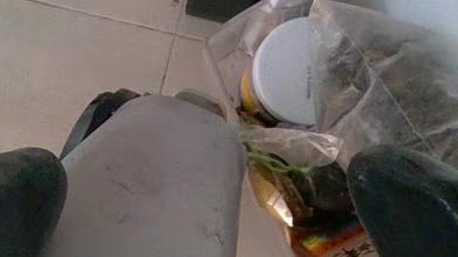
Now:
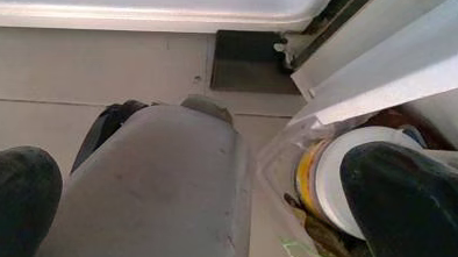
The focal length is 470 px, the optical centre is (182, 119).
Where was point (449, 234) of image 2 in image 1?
on the gripper
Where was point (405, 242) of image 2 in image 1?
on the gripper
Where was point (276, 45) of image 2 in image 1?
out of view
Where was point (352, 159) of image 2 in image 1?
on the gripper
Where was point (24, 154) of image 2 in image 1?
on the gripper
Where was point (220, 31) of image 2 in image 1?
out of view
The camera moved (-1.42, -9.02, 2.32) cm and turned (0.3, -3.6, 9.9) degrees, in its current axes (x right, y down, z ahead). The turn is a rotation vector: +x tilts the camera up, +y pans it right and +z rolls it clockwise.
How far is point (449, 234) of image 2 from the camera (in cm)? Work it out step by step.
In image 1: it moves with the camera, so can't triangulate
Depth by eye: about 7.0 cm
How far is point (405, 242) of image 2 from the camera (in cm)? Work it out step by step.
In image 1: it moves with the camera, so can't triangulate
Depth by eye: about 8.1 cm
